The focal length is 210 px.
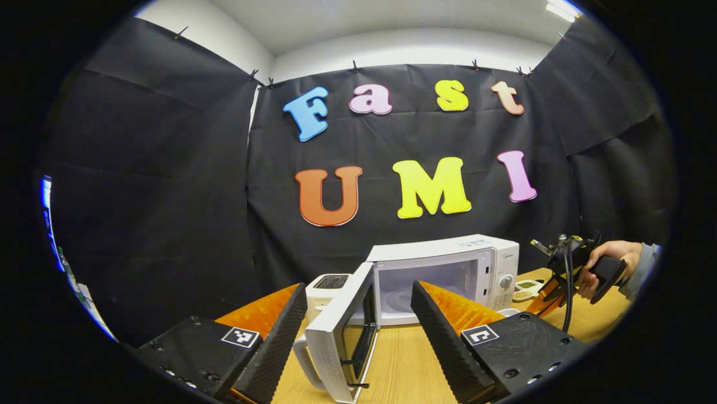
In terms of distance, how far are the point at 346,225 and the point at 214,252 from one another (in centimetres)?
58.3

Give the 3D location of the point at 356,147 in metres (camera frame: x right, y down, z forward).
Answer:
(-0.010, -0.289, 0.951)

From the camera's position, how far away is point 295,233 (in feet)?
2.923

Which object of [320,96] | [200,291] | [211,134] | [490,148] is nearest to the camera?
[200,291]

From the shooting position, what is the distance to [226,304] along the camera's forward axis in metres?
0.665

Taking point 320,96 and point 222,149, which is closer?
point 222,149

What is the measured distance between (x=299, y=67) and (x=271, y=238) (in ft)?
5.605

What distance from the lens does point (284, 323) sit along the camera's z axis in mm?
91

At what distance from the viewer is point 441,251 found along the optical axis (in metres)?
0.488

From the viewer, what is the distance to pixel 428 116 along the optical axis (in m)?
0.936

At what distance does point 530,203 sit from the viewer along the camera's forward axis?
76.8cm

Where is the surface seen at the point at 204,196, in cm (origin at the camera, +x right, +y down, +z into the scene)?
(-62.6, -2.1, 68.9)

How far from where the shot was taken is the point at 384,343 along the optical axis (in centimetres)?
39.9

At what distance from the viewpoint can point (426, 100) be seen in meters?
0.938

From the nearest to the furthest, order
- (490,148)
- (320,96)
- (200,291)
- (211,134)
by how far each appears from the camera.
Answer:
(200,291), (211,134), (490,148), (320,96)

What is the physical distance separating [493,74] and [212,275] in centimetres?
193.3

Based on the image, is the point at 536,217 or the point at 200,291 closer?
the point at 200,291

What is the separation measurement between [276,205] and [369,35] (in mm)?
2030

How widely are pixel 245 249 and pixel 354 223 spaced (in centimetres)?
51.9

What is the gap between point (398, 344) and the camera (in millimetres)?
384

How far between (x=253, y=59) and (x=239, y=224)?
1747mm

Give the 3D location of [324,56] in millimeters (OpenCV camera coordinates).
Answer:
(-325, -1527, 1495)
